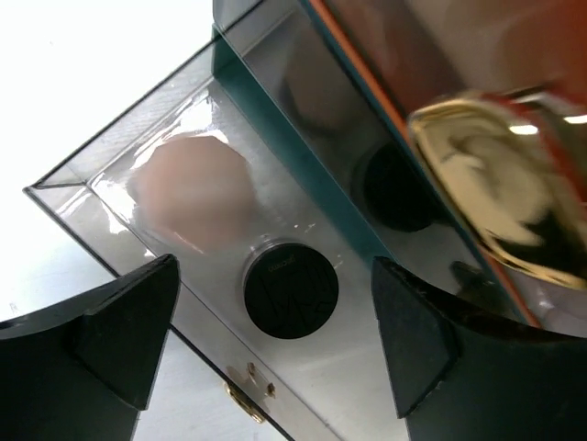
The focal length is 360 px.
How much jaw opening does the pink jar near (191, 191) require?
about 7.7 cm
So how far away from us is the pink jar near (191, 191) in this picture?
about 24.0 cm
